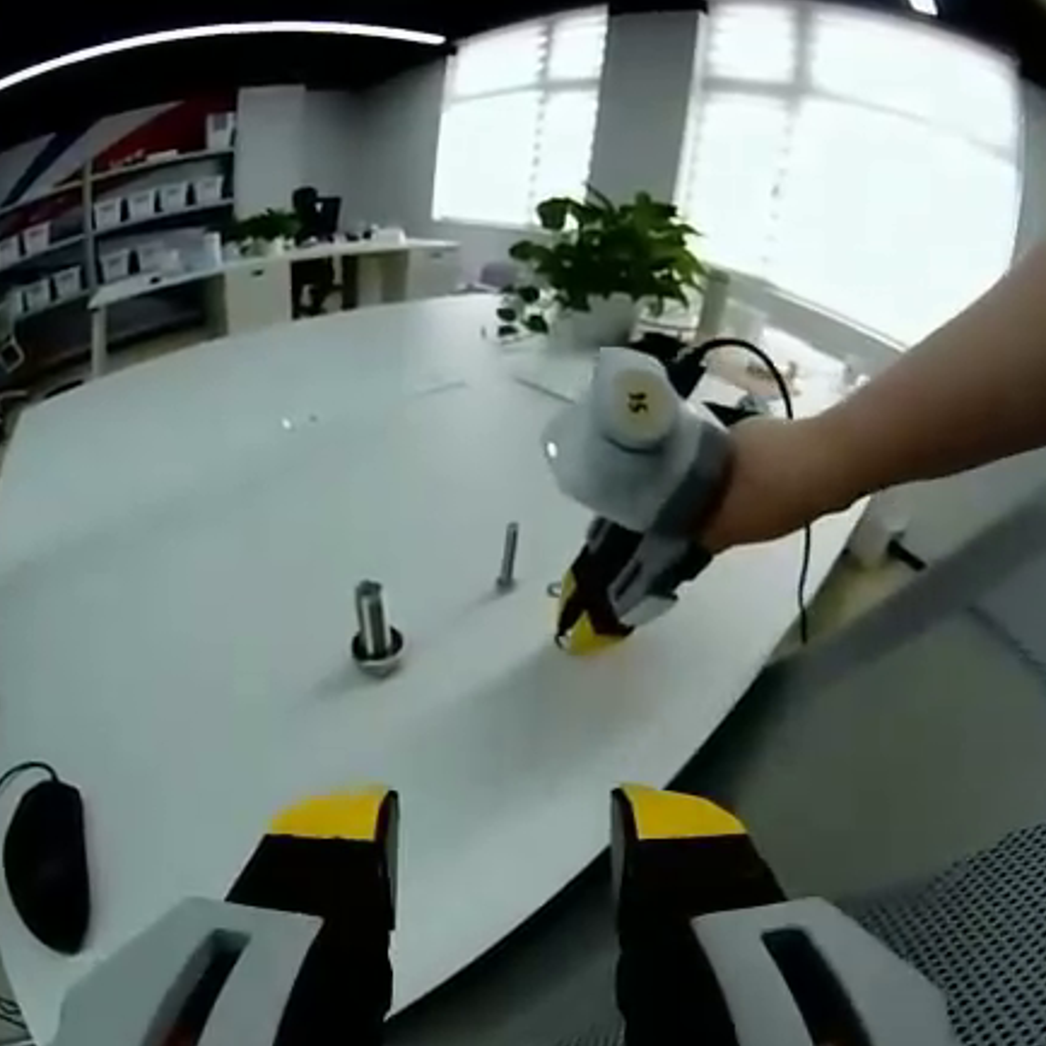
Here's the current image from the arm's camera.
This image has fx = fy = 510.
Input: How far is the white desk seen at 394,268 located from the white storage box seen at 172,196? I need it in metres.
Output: ~2.908 m
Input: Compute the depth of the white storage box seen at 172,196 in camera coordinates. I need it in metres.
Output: ~3.195 m
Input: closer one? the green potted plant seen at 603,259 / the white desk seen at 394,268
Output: the green potted plant
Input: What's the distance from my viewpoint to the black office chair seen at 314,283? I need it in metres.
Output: ~3.308 m
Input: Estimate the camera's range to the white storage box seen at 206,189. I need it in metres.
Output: ~3.368 m
